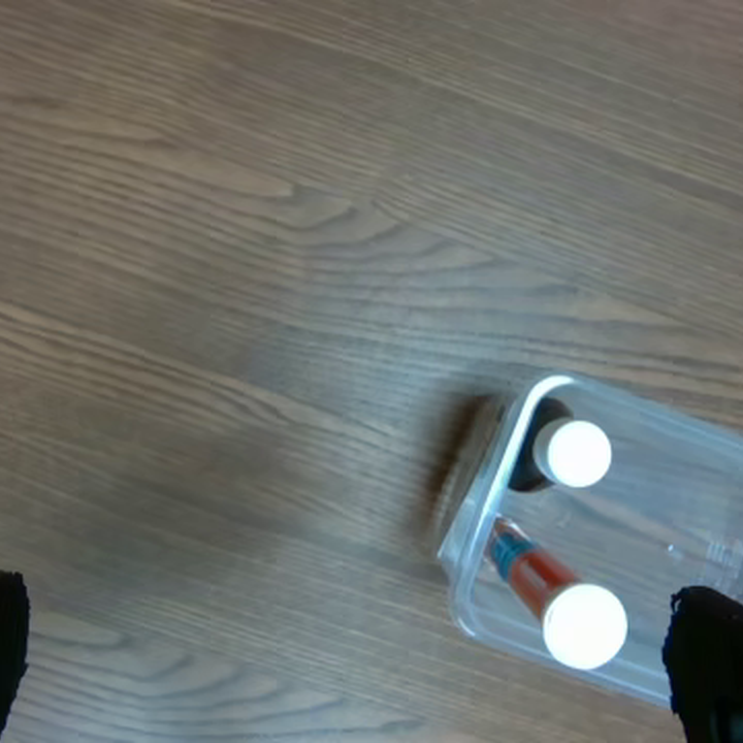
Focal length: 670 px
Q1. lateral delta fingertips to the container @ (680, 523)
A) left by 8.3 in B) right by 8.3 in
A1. B) right by 8.3 in

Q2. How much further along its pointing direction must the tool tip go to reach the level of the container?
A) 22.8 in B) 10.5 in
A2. B) 10.5 in

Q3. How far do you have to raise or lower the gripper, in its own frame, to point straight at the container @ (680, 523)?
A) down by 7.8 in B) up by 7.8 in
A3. A) down by 7.8 in

